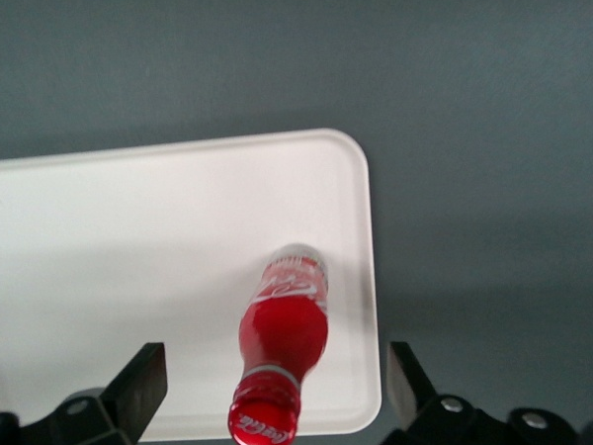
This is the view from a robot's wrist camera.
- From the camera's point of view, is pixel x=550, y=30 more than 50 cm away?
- No
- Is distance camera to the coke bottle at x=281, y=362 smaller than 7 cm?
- No
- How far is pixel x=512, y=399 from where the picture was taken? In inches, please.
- Approximately 12.6 in.
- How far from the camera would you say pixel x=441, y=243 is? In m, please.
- About 0.301 m.
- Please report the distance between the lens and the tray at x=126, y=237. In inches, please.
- It's about 12.2 in away.
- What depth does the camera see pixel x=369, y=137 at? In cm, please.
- 28.9 cm or so.
